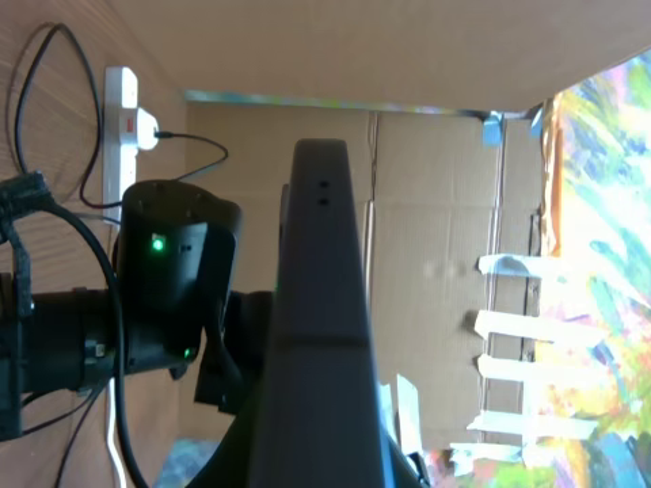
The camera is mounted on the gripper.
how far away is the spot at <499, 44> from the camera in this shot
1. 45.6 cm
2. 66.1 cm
2.

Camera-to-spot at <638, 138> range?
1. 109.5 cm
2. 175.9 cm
1.

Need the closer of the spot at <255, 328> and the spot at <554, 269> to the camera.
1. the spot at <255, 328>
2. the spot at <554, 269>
1.

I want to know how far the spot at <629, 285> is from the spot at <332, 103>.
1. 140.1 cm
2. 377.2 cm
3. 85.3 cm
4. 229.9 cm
3.

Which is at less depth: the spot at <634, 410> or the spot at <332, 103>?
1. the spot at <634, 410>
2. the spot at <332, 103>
2.

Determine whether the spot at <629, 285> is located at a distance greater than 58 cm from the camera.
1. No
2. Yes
2.

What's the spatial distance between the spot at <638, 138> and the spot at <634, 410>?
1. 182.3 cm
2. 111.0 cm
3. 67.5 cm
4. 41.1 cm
3.

